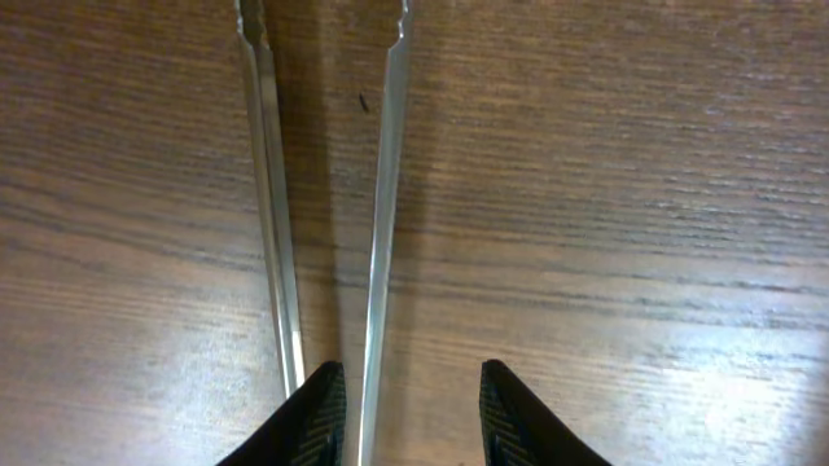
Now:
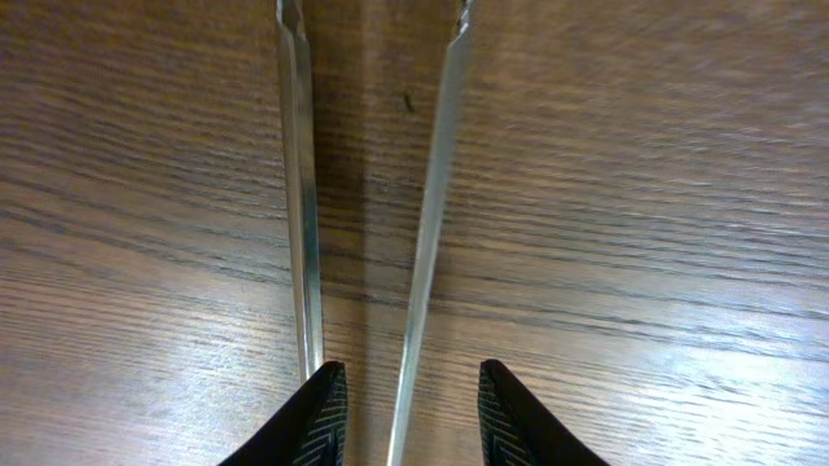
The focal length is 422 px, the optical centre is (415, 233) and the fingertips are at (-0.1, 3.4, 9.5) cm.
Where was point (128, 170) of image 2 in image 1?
[118, 172]
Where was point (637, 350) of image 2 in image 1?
[590, 323]
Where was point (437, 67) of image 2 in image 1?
[386, 71]
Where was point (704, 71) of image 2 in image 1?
[622, 67]
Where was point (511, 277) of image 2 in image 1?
[464, 259]
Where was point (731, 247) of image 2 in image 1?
[661, 225]
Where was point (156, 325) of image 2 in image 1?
[148, 313]
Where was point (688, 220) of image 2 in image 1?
[623, 201]
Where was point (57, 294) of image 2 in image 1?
[58, 288]
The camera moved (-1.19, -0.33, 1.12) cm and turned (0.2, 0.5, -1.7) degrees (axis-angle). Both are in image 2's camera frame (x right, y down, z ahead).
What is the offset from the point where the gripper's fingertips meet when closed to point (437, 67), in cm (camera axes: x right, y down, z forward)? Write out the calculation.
In image 1: (386, 71)
Lens distortion: small
Without the rotation = (386, 71) rotated by (-0.2, -0.5, 1.7) degrees = (387, 72)
Shift in x = 387 − 437 = -50 px
Pixels from centre = 387 − 415 = -28 px
Depth = (focal length × move right − pixels from centre × move ahead) / shift = (422 × (-1.19) − (-28) × 1.12) / (-50) = (-502.18 − (-31.36)) / (-50) = -470.82 / (-50) = 9.4 cm
Right of the camera = (x − centre x) × depth / focal length = (437 − 415) × 9.4 / 422 = 0.5 cm
Down from the camera = (y − centre y) × depth / focal length = (67 − 233) × 9.4 / 422 = -3.7 cm
Offset = (right, down, depth) − fingertips = (0.5, -3.7, 9.4) − (-0.1, 3.4, 9.5) = (0.6, -7.1, -0.1) cm
Would closing now pinch that exact spot? no
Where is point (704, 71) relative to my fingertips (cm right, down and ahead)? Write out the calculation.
In image 1: (622, 67)
Lens distortion: small
Without the rotation = (622, 67) rotated by (-0.2, -0.5, 1.7) degrees = (622, 76)
Shift in x = 622 − 704 = -82 px
Pixels from centre = 622 − 415 = 207 px
Depth = (focal length × move right − pixels from centre × move ahead) / shift = (422 × (-1.19) − 207 × 1.12) / (-82) = (-502.18 − 231.84) / (-82) = -734.02 / (-82) = 9.0 cm
Right of the camera = (x − centre x) × depth / focal length = (704 − 415) × 9.0 / 422 = 6.2 cm
Down from the camera = (y − centre y) × depth / focal length = (71 − 233) × 9.0 / 422 = -3.5 cm
Offset = (right, down, depth) − fingertips = (6.2, -3.5, 9.0) − (-0.1, 3.4, 9.5) = (6.3, -6.9, -0.5) cm
Would closing now pinch that exact spot? no
